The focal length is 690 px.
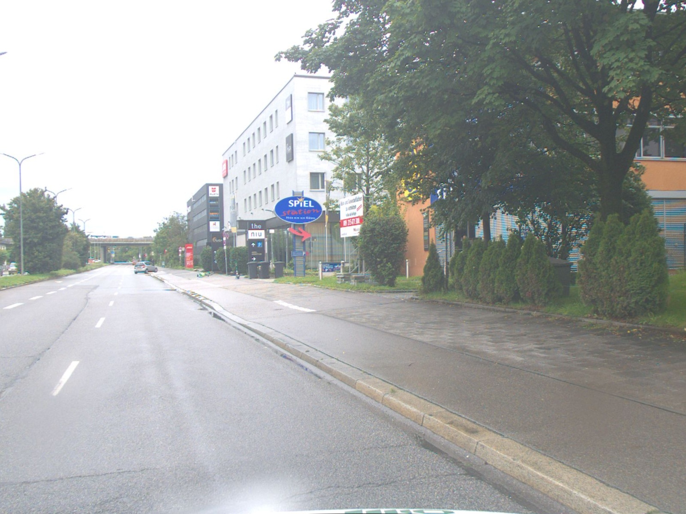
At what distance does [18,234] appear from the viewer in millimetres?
66494

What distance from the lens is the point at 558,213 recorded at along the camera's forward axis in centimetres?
1909

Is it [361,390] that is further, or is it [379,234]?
[379,234]

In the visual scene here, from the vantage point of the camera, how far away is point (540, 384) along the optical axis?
293 inches

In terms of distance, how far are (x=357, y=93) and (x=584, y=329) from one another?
736 cm

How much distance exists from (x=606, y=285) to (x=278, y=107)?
54.3 metres

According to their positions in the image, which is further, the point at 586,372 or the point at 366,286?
the point at 366,286

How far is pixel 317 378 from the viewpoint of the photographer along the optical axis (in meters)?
9.01

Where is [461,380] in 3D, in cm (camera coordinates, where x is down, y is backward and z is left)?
(134, -786, -135)

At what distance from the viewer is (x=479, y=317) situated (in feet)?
45.9

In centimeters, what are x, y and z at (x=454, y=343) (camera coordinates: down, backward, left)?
(129, -1082, -175)

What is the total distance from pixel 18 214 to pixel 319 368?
64.5m

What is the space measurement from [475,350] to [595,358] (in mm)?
1838

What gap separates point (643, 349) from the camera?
29.4 feet

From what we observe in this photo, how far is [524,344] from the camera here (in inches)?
402

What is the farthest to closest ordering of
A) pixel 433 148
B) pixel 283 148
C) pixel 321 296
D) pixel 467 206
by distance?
pixel 283 148, pixel 321 296, pixel 433 148, pixel 467 206

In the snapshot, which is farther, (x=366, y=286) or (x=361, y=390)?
(x=366, y=286)

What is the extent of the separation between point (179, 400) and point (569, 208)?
14.2 meters

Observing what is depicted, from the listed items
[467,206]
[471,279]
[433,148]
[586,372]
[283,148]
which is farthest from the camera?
[283,148]

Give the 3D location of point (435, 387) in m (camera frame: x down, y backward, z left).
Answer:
(1.37, -7.61, -1.02)

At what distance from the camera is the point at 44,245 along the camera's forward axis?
6727 cm

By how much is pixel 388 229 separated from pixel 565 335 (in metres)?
14.0

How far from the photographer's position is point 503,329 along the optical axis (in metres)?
11.9
